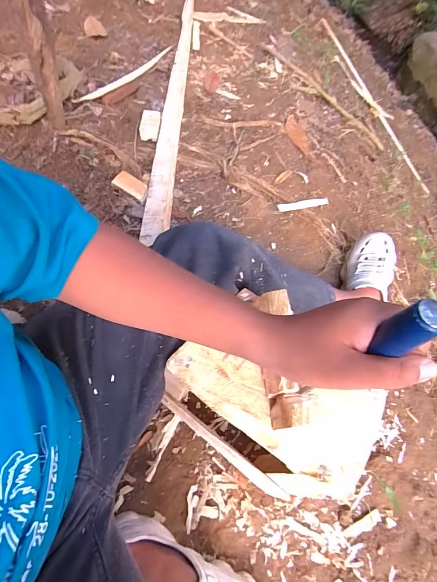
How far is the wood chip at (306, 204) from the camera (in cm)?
84.1
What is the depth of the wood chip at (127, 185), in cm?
73.0
